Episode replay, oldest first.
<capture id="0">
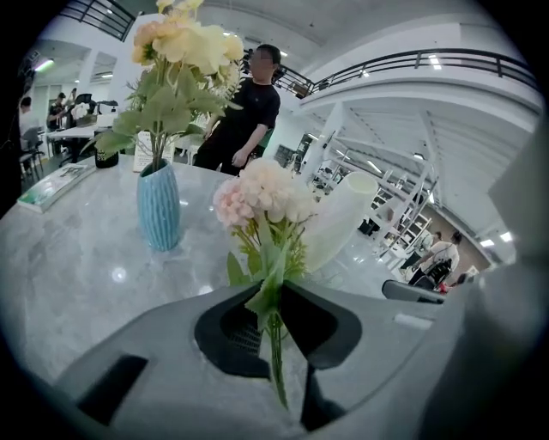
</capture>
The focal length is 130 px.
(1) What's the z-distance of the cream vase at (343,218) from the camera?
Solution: about 0.19 metres
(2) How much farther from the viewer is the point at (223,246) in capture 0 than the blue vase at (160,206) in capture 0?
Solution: about 0.10 metres
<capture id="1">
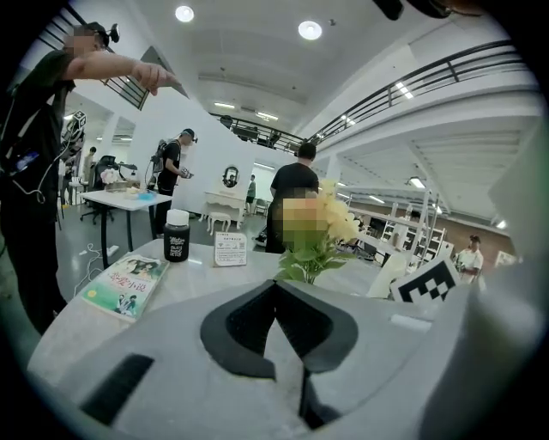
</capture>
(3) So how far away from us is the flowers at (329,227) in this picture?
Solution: about 0.19 metres
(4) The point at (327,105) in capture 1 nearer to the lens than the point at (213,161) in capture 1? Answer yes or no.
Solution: no
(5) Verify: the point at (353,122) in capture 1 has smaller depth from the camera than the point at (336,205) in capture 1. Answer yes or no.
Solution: no
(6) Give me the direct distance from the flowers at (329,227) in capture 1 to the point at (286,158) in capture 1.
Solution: about 5.35 metres
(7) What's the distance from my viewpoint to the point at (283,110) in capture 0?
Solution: about 4.40 metres
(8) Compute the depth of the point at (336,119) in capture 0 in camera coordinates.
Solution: about 2.16 metres
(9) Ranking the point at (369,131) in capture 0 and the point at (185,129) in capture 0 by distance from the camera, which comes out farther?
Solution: the point at (369,131) in capture 0
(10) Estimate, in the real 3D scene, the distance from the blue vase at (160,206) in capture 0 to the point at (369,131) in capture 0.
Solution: about 4.75 metres
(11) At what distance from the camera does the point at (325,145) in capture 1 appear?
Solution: about 3.10 metres
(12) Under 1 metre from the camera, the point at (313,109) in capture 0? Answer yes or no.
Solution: no
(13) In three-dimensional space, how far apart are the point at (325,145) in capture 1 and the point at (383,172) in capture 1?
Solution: about 2.11 metres
